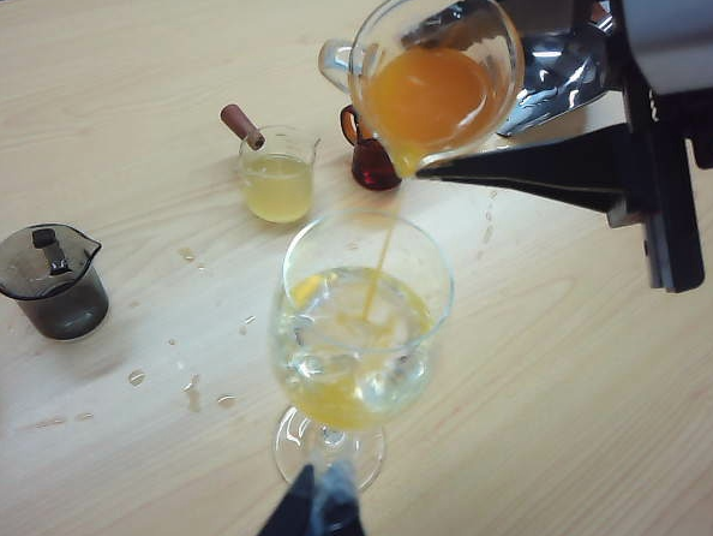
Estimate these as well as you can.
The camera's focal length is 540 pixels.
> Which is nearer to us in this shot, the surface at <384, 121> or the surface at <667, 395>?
surface at <384, 121>
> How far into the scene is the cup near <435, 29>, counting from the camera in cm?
20.4
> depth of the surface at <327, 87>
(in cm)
57.6
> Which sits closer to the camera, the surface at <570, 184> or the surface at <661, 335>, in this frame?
surface at <570, 184>
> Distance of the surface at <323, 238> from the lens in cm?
46.2
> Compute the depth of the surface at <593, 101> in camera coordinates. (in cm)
56.4
